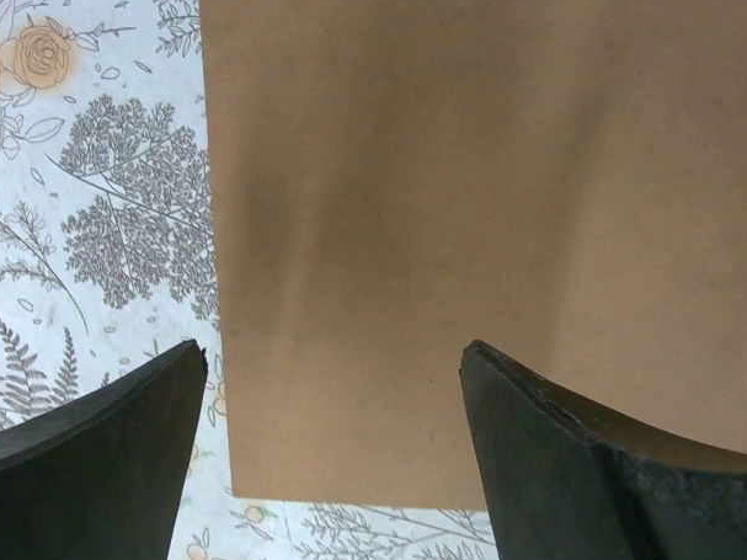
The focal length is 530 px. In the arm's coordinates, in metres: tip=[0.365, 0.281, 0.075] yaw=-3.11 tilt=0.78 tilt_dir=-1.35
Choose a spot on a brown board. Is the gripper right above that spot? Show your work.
Brown board: at (533, 168)
Spot straight below the gripper: (363, 313)
Error right in the image ≈ 0.065 m
Error up in the image ≈ 0.056 m
Image right, in the arm's axes = (cos(yaw), sin(yaw)) = (cos(-3.11), sin(-3.11)) = (-1.000, -0.032)
Image up, in the arm's axes = (-sin(yaw), cos(yaw)) = (0.032, -1.000)
Move = error right × image right + error up × image up = 0.065 × (-1.000, -0.032) + 0.056 × (0.032, -1.000) = (-0.063, -0.058) m
Goal = tip + move = (0.365, 0.281) + (-0.063, -0.058) = (0.302, 0.223) m
Length of the move = √((-0.063)² + (-0.058)²) = 0.086 m
Lined up (within 0.02 m)? 0.086 ≥ 0.02, so no
